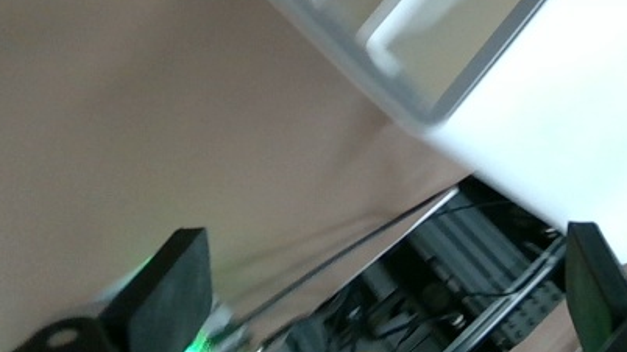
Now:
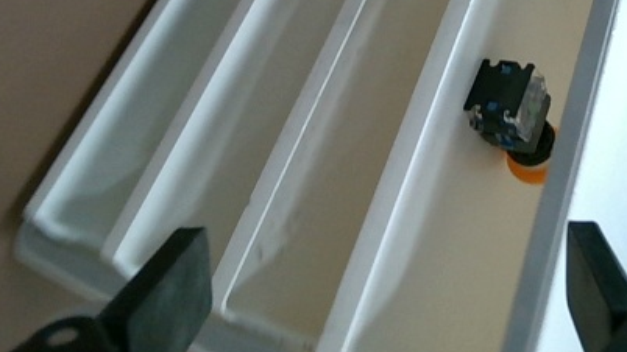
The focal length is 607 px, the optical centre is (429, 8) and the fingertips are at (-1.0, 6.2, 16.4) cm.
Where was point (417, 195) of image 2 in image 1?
out of view
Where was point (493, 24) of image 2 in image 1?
out of view
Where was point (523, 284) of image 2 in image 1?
[501, 28]
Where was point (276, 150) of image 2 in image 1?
out of view
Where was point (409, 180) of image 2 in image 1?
out of view
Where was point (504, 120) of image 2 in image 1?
out of view
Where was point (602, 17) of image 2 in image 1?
out of view
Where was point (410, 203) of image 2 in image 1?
out of view
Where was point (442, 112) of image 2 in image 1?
out of view
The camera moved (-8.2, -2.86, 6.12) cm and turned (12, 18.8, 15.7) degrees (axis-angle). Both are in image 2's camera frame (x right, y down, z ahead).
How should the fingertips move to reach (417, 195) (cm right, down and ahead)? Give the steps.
In image 1: out of view, so can't triangulate
Depth ≈ 26.9 cm
Right of the camera = (x − centre x) × depth / focal length = (417 − 429) × 26.9 / 607 = -0.5 cm
Down from the camera = (y − centre y) × depth / focal length = (195 − 8) × 26.9 / 607 = 8.3 cm
Offset = (right, down, depth) − fingertips = (-0.5, 8.3, 26.9) − (-1.0, 6.2, 16.4) = (0.5, 2.1, 10.5) cm
If I closed now, would that point be between the fingertips? no
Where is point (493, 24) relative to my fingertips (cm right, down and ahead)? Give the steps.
In image 1: out of view, so can't triangulate
Depth ≈ 31.5 cm
Right of the camera = (x − centre x) × depth / focal length = (493 − 429) × 31.5 / 607 = 3.3 cm
Down from the camera = (y − centre y) × depth / focal length = (24 − 8) × 31.5 / 607 = 0.8 cm
Offset = (right, down, depth) − fingertips = (3.3, 0.8, 31.5) − (-1.0, 6.2, 16.4) = (4.3, -5.4, 15.1) cm
If I closed now, would that point be between the fingertips? no
